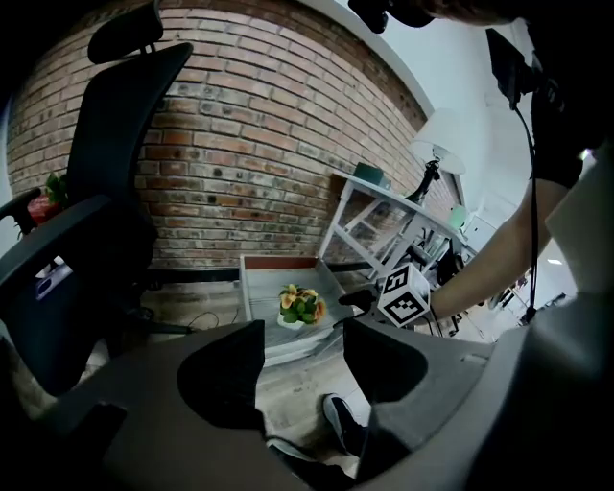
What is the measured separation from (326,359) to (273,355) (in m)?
0.364

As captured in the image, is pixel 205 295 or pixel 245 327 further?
pixel 205 295

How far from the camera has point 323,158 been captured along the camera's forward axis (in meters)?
0.653

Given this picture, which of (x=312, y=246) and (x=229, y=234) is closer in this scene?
(x=229, y=234)

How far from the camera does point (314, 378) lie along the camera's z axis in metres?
0.535

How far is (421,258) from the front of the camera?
119.6 cm

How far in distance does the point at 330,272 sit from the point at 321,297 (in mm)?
103

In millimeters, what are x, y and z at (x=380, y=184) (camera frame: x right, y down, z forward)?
(346, -294, 618)

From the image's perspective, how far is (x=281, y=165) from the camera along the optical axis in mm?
593

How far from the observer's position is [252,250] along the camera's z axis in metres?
0.796

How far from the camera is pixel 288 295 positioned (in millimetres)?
312

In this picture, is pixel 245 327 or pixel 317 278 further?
pixel 317 278

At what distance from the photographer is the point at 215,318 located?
2.030ft

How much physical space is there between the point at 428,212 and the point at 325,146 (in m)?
0.540

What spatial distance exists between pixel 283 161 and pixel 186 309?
2.862 feet

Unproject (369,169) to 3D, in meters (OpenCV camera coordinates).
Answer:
(0.298, -0.370, 0.617)

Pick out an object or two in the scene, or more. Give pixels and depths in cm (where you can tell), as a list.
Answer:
- flowers (300, 304): 29.6 cm
- white-shaded lamp (437, 144)

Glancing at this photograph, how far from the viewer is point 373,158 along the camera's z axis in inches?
30.18
